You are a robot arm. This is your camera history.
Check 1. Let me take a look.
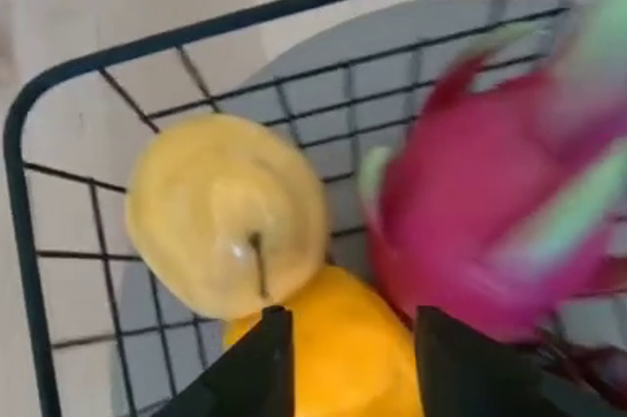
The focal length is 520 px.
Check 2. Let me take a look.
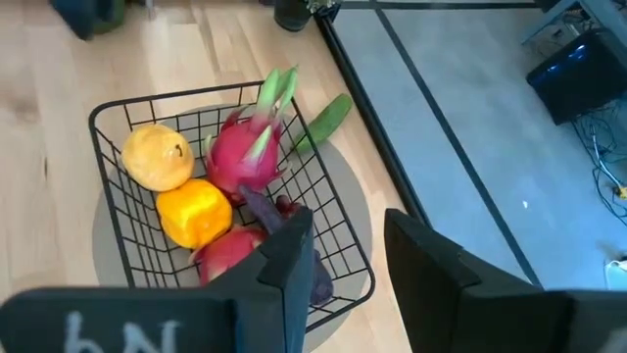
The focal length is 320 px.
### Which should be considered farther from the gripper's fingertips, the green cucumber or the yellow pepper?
the green cucumber

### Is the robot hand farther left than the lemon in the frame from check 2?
no

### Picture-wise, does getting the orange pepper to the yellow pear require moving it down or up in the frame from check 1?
up

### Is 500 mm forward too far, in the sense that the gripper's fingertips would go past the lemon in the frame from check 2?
yes

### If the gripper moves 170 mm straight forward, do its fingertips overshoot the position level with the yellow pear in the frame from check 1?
yes

